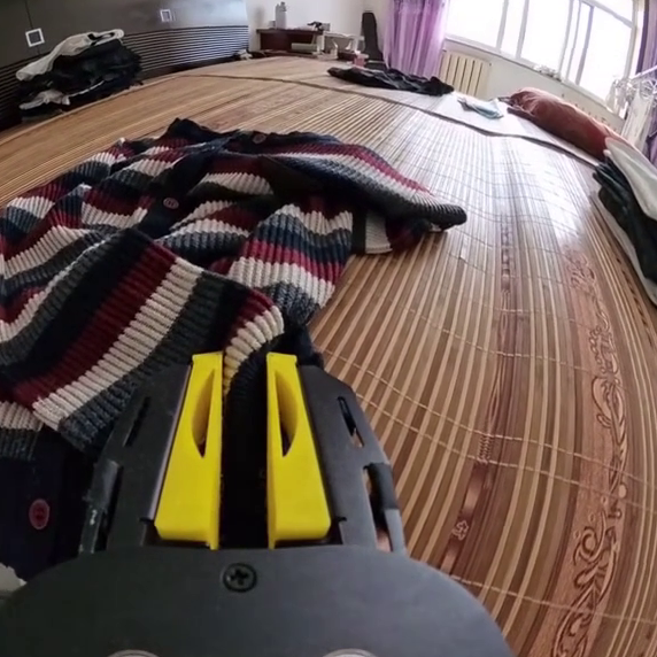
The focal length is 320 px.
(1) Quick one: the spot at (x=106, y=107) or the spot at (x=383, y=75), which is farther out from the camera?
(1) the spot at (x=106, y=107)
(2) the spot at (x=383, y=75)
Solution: 2
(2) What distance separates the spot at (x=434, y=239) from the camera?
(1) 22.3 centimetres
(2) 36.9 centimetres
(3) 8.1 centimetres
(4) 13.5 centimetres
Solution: 2
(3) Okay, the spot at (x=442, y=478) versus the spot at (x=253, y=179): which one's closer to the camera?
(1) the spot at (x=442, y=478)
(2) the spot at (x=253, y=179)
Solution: 1
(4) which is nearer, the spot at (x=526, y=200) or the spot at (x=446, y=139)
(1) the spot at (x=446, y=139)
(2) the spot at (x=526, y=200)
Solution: 2
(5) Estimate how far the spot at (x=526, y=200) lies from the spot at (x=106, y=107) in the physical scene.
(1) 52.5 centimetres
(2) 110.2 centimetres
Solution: 2
